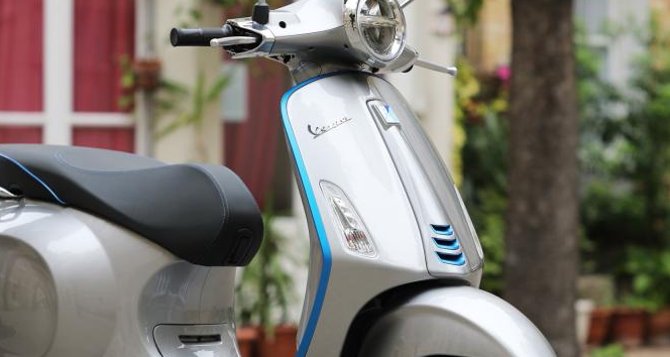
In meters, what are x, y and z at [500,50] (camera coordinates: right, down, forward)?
(1.46, -1.12, 14.26)

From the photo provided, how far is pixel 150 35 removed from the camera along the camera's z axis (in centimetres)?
1065

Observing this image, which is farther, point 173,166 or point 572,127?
point 572,127

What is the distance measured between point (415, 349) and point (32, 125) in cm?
696

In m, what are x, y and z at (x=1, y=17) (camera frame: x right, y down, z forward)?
(-2.14, -1.03, 10.50)

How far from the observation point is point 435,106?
1207cm

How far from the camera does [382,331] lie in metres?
3.99

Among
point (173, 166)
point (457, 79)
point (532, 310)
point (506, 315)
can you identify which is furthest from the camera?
point (457, 79)

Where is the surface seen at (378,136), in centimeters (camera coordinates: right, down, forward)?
(11, -11, 417)

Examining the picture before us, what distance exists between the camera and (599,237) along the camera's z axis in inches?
557

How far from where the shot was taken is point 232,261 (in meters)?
4.55

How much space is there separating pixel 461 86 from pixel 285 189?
2519mm

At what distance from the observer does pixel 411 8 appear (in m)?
12.0

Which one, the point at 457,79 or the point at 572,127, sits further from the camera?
the point at 457,79

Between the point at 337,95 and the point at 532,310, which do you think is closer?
the point at 337,95

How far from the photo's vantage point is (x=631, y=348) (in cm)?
1308

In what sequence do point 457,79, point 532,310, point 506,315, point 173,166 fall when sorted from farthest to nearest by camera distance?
point 457,79, point 532,310, point 173,166, point 506,315

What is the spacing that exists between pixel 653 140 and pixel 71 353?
408 inches

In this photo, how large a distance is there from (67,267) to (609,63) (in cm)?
1157

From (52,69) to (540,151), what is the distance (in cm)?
326

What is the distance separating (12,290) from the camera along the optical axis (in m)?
4.52

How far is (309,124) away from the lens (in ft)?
13.8

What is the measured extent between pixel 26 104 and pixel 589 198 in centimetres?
555
